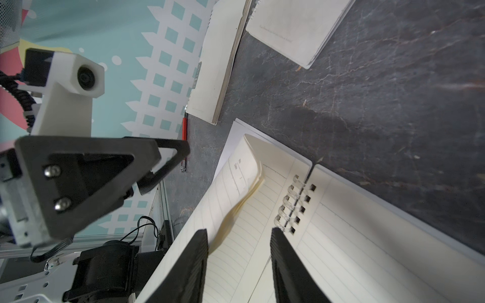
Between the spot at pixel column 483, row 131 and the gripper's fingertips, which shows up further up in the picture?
The spot at pixel column 483, row 131.

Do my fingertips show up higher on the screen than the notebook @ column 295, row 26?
No.

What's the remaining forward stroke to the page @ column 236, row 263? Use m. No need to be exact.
0.05 m.

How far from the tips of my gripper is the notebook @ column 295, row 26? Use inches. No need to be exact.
8 in.

